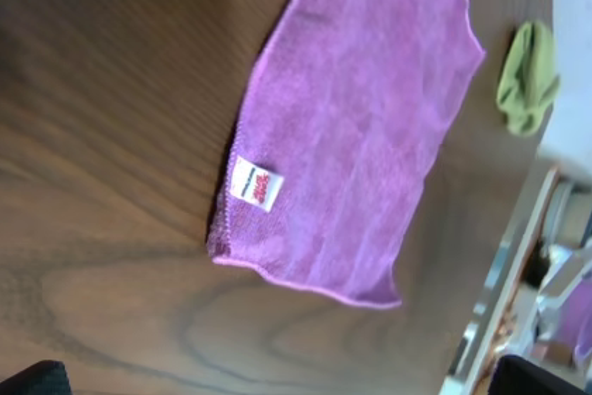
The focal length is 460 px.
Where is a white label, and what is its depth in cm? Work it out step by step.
Position in the image: (257, 184)
Edge pixels: (246, 200), (260, 168)
Span in the image = √((260 - 246)² + (200 - 168)²) = 35 px
Real span ≈ 2.0 cm
Distance from the camera = focal length · real span / span in the image = 460 · 2.0 / 35 = 26.3 cm
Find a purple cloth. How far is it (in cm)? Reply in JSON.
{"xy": [370, 61], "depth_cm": 32.2}
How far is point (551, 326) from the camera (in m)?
1.547
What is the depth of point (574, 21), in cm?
72.0
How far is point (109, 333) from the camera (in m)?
0.220
